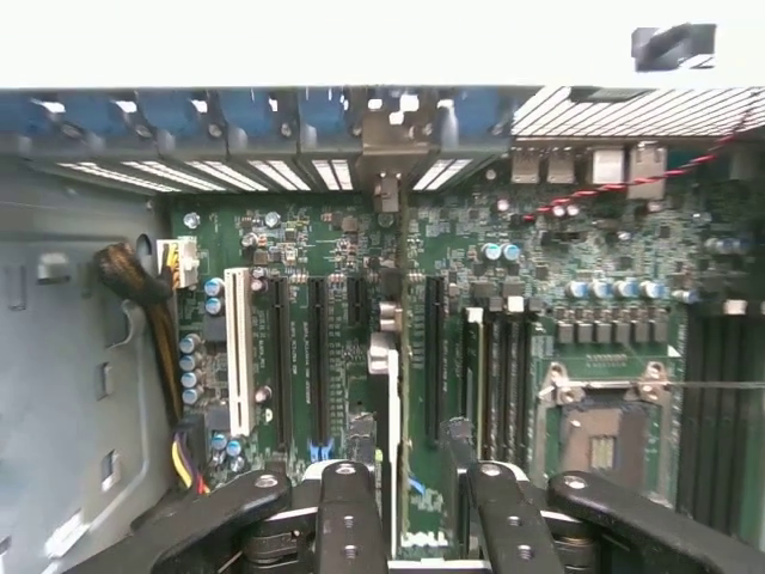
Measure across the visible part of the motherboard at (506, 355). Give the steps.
True span ≈ 27.1 cm
Opposite edges: (183, 377), (686, 344)
Span in pixels = sqrt((686 - 183)^2 + (377 - 344)^2) = 504 px
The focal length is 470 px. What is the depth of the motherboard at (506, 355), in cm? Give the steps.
Distance from the camera = focal length * true span / span in pixels = 470 * 27.1 / 504 = 25.3 cm
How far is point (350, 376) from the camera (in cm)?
25.2
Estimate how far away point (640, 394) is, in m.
0.253
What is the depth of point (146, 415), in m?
0.226
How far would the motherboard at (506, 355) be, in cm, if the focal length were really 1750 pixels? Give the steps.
Distance from the camera = focal length * true span / span in pixels = 1750 * 27.1 / 504 = 94.1 cm
